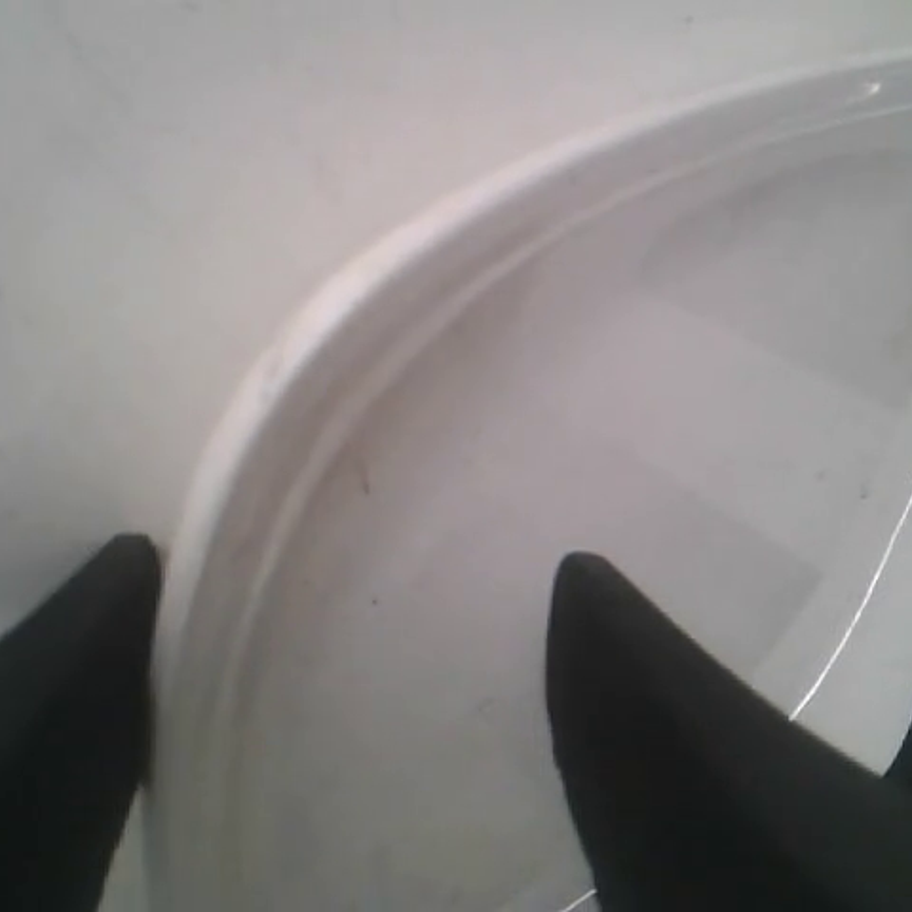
- jaw alignment to the white plate at pixel (673,350): 5.4 centimeters right / 2.5 centimeters up.
- fingers to the white plate at pixel (673,350) forward along the gripper's pointing direction: 5.5 centimeters.
